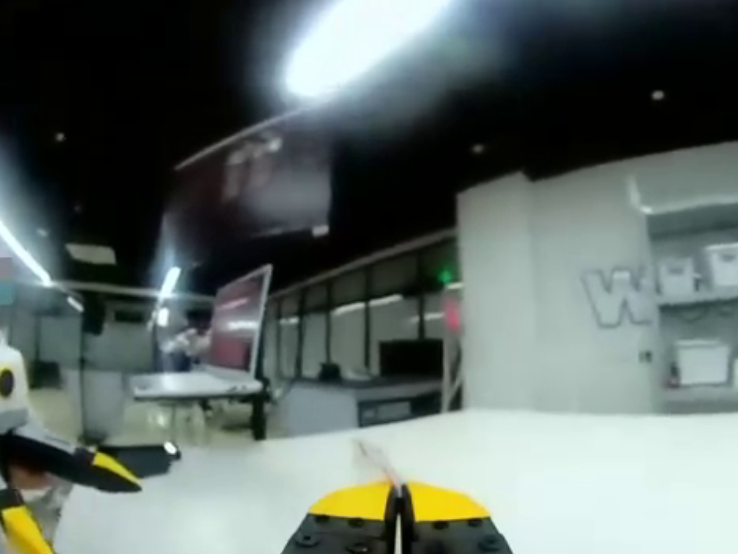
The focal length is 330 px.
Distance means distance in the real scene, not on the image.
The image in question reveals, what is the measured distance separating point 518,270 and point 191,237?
2.482m

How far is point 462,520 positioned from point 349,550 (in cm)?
3.2

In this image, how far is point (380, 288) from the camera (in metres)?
4.194

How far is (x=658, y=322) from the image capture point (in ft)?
4.540

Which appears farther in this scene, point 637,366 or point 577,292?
point 577,292

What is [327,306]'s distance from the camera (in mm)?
4679

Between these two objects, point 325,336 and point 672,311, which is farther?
point 325,336

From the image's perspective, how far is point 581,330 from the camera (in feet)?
7.412

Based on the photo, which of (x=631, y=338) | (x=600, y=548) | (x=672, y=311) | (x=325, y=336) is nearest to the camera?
(x=600, y=548)

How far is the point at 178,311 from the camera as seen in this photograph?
4146 millimetres

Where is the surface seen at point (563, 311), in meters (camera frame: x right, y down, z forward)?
(1.587, 0.240, 2.391)

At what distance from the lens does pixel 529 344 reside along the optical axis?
7.892ft

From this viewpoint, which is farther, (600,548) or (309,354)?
(309,354)

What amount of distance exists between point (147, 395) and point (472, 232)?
2899 millimetres

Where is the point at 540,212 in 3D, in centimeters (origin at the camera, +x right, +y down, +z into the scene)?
(151.8, -62.9, 269.9)

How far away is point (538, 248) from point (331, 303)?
9.644 ft

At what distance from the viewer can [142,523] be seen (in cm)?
21.6

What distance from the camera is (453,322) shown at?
2.783 m

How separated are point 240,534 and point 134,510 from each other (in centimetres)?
14.0

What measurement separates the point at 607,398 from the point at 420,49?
284.8 centimetres

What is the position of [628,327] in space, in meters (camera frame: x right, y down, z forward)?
(1.983, 0.310, 1.977)

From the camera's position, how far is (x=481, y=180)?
2998 millimetres

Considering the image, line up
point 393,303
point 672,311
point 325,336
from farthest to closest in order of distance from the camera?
1. point 325,336
2. point 393,303
3. point 672,311
